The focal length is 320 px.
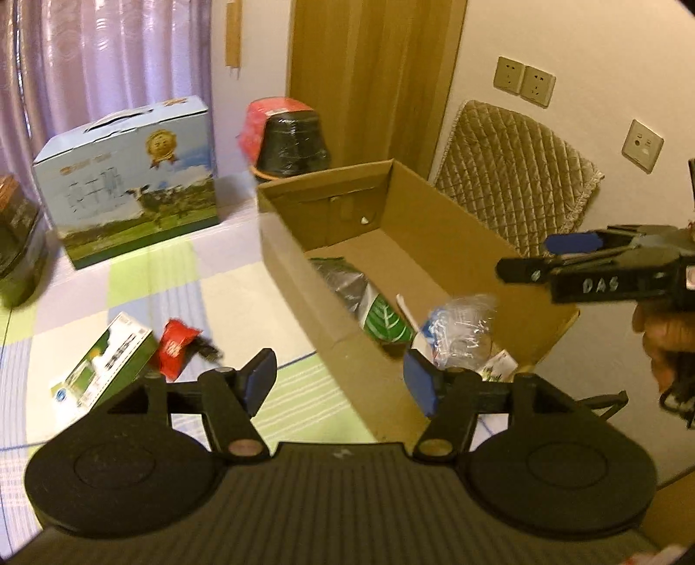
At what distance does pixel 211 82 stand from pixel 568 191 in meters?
1.324

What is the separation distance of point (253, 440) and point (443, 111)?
1.002 metres

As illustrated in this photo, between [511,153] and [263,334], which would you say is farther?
[511,153]

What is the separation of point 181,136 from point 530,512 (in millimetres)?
490

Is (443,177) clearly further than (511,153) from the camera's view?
Yes

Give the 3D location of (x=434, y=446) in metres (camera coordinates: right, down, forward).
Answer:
(0.020, 0.037, 0.061)

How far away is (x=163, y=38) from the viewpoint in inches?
33.69

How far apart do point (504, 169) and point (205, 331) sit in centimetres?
73.9

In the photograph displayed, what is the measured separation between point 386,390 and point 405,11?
2.605ft

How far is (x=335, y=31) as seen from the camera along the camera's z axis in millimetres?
536

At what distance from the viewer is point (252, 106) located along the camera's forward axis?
484mm

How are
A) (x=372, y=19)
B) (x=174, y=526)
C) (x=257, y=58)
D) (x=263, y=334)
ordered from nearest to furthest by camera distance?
(x=174, y=526) < (x=263, y=334) < (x=372, y=19) < (x=257, y=58)

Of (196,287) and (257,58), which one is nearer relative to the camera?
(196,287)

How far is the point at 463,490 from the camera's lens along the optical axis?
4.7cm

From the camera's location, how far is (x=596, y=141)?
512mm

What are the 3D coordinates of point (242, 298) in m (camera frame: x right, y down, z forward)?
(-0.132, 0.028, 0.415)

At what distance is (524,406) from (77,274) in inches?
22.93

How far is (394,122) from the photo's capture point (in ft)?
2.584

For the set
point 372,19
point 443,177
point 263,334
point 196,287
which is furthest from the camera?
point 443,177

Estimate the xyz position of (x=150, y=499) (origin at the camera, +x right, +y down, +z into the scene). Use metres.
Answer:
(-0.034, 0.039, 0.040)

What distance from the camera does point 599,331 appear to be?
646mm

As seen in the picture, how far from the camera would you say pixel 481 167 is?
29.76 inches

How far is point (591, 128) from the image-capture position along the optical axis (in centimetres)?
51.0
